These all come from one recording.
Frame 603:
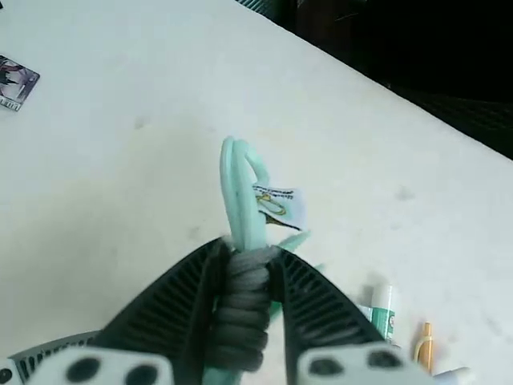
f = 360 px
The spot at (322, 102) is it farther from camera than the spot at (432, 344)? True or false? True.
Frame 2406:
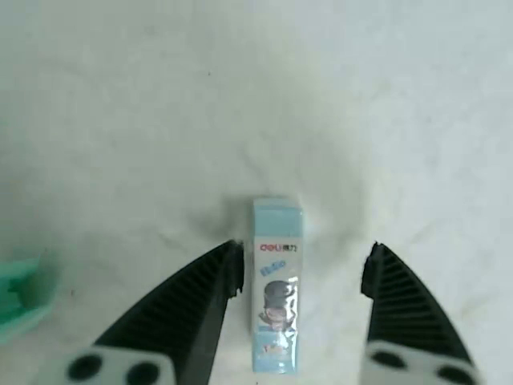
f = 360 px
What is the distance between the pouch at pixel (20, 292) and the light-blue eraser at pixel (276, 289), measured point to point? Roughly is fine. 10 centimetres.
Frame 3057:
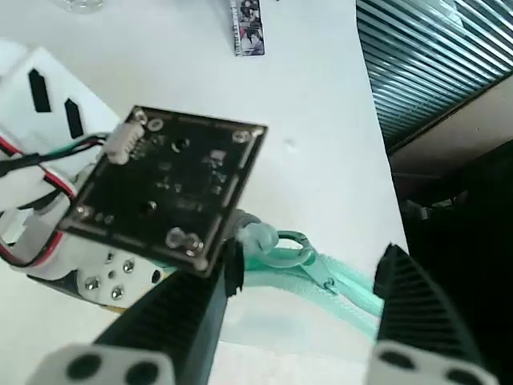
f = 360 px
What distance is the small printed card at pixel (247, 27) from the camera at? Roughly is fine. 47 centimetres.
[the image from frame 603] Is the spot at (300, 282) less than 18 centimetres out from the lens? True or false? True.
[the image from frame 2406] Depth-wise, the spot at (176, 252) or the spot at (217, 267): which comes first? The spot at (217, 267).
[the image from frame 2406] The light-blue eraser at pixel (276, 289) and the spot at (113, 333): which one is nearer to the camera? The spot at (113, 333).
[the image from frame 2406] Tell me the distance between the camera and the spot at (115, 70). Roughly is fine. 13 centimetres.
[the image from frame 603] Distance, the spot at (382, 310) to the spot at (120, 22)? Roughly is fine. 39 centimetres.
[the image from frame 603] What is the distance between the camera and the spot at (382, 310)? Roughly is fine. 30 centimetres.
